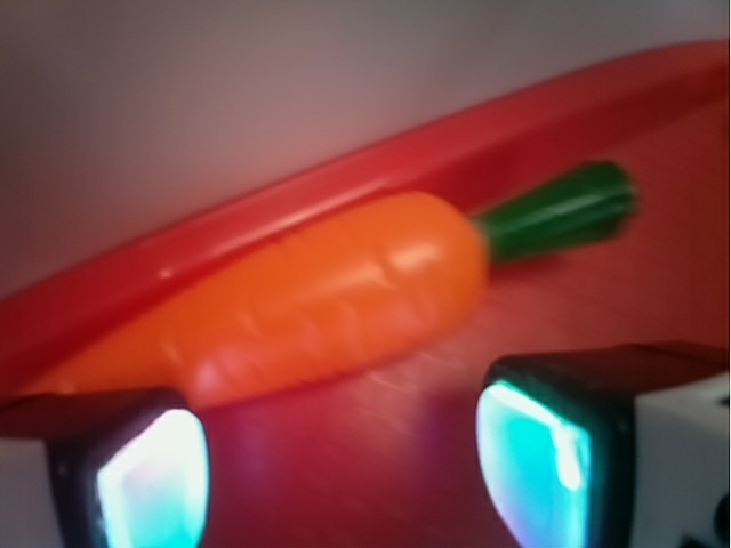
Depth to the spot at 462,490, please. No need to be exact. Say it as you would aloud.
Seventy-one millimetres.

Give me the range from the camera to the spot at 655,266. No need to be exact. Say it as you would aloud.
Eighty-eight millimetres.

Can you tell how far the spot at 627,268 is from the camera? No need to be exact. Say it as you would aloud.
Eighty-seven millimetres.

